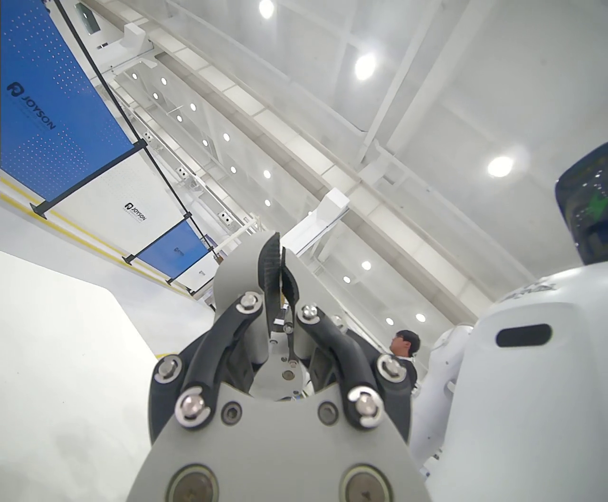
What's the depth to the point at column 363, row 207? A rough figure will do. Write numbers in words. Four hundred forty-three centimetres
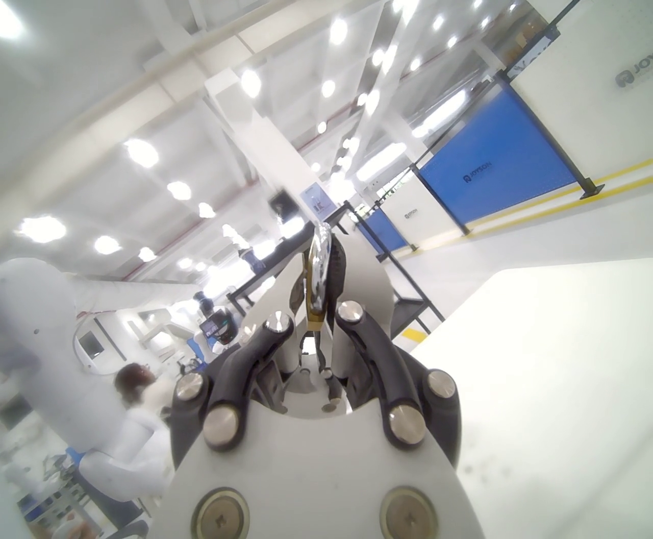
What's the depth to the point at column 168, row 315? A rough figure will do. Write numbers in words. Five hundred forty-three centimetres
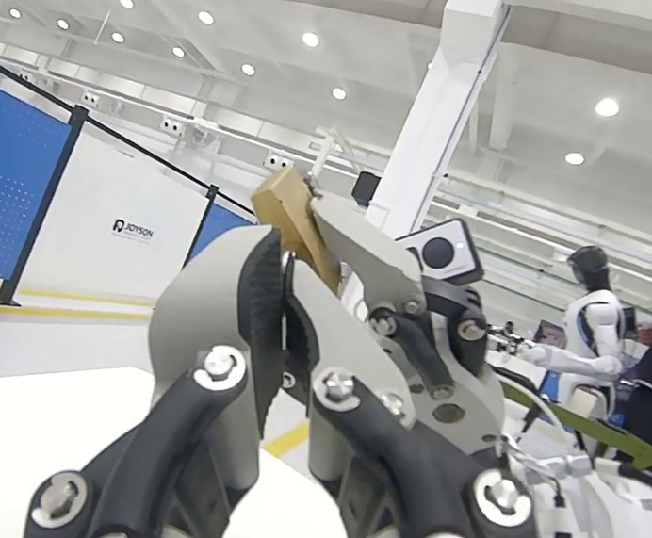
What's the depth to the point at column 13, row 114? A rough figure will do. Write numbers in words. Two hundred four centimetres
